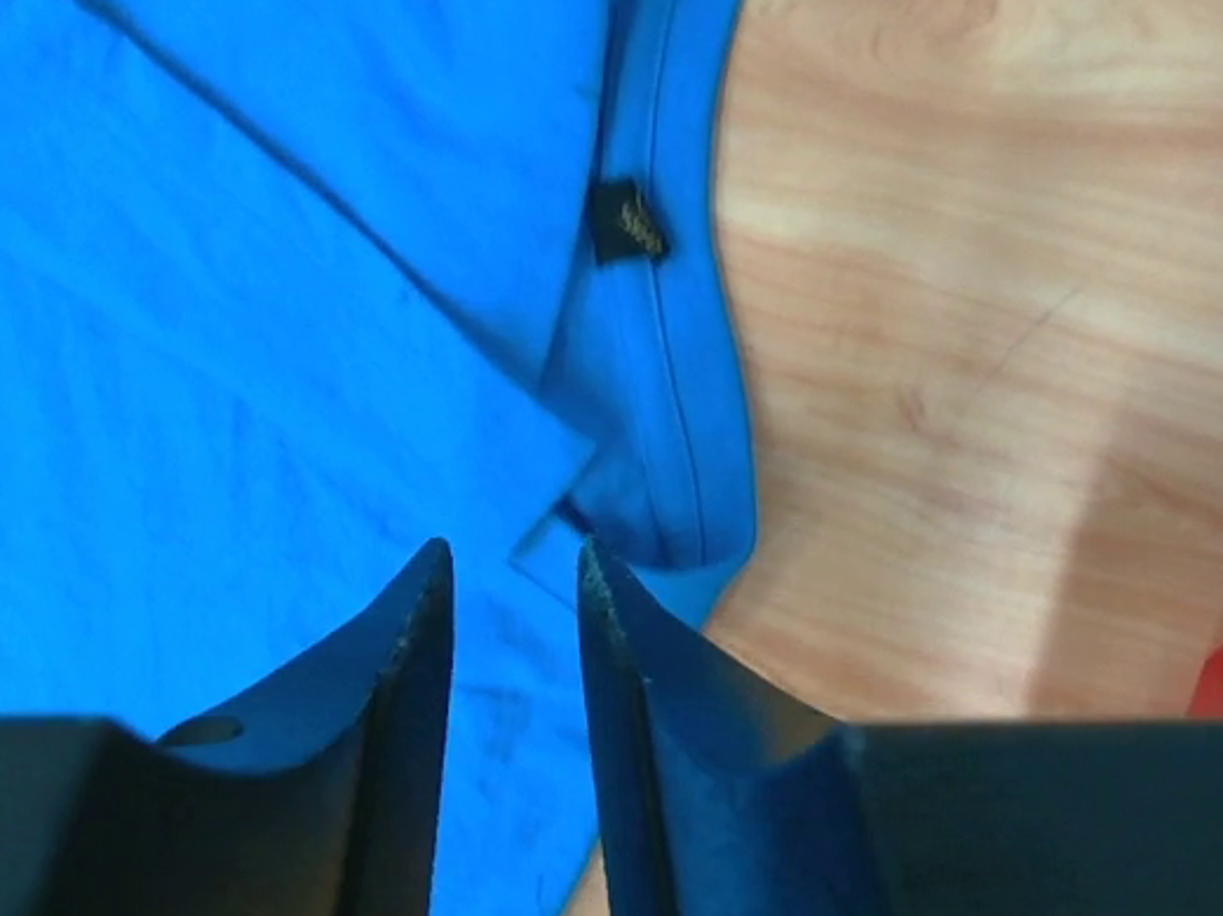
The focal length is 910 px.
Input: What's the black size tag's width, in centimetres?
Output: 1.3
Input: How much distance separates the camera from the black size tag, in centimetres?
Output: 18.5
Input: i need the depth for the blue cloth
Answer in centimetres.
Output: 21.8
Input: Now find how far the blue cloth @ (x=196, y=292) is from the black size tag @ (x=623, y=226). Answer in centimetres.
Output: 10.5
